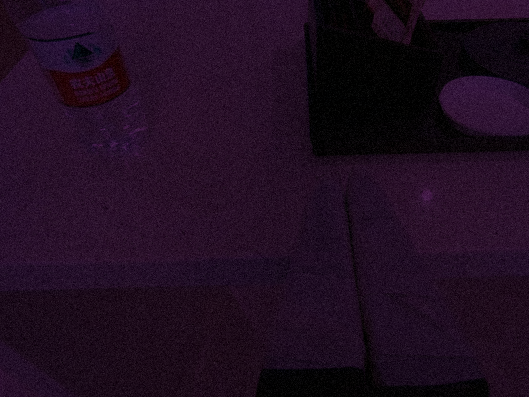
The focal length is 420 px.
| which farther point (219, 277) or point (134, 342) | point (134, 342) |
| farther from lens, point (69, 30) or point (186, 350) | point (186, 350) |
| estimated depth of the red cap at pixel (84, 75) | 33 cm |
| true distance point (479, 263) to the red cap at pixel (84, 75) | 33 cm |
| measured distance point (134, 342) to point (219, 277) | 52 cm |
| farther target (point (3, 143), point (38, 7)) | point (3, 143) |
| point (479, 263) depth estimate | 30 cm |
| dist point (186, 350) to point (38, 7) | 96 cm |
